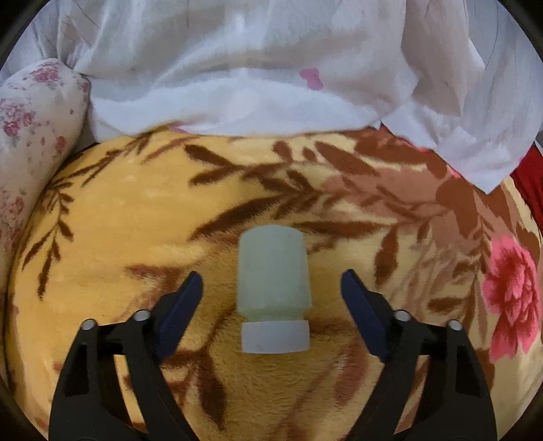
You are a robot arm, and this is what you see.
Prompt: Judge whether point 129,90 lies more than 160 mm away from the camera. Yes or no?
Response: Yes.

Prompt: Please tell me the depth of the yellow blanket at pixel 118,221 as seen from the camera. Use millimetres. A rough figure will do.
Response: In camera coordinates, the yellow blanket at pixel 118,221 has a depth of 165 mm.

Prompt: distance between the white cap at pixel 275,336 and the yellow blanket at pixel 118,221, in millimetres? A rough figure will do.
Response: The 3D distance between the white cap at pixel 275,336 and the yellow blanket at pixel 118,221 comes to 180 mm.

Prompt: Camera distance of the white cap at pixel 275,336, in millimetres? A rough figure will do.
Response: Seen from the camera, the white cap at pixel 275,336 lies at a depth of 88 mm.

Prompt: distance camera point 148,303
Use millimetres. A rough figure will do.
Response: The depth of point 148,303 is 120 mm.

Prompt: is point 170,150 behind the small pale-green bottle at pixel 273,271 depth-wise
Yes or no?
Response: Yes.

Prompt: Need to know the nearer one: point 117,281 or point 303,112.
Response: Of point 117,281 and point 303,112, the lower depth value goes to point 117,281.

